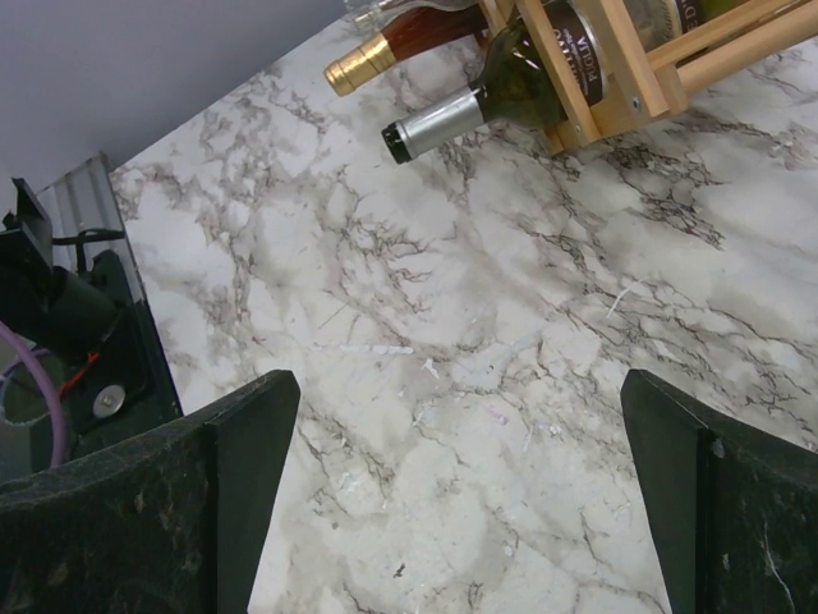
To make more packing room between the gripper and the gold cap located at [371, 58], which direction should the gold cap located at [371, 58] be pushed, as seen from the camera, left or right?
left
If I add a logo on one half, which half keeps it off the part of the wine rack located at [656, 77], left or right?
left
